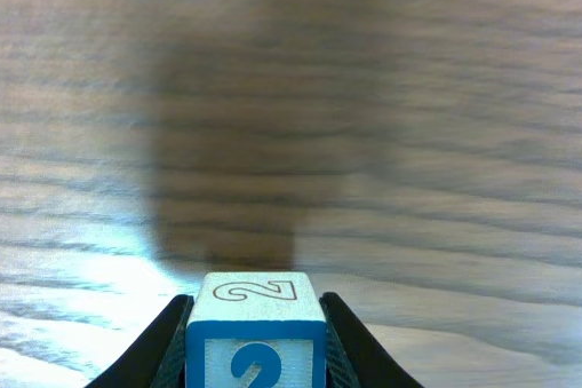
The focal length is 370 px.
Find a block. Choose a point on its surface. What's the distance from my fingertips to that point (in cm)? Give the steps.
Where the fingertips would meet: pixel (248, 314), depth: about 9.5 cm
Block: pixel (255, 329), depth: about 7.5 cm
Ahead = object depth - fingertip depth = 7.5 - 9.5 = -2.0 cm
Right of the fingertips: about 0.2 cm
Down from the fingertips: about -0.4 cm
Total distance = sqrt(ahead^2 + right^2 + down^2) = sqrt((-2.0)^2 + 0.2^2 + (-0.4)^2) = 2.0 cm
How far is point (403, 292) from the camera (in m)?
0.124
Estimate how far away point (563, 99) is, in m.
0.117
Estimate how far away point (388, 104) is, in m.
0.114
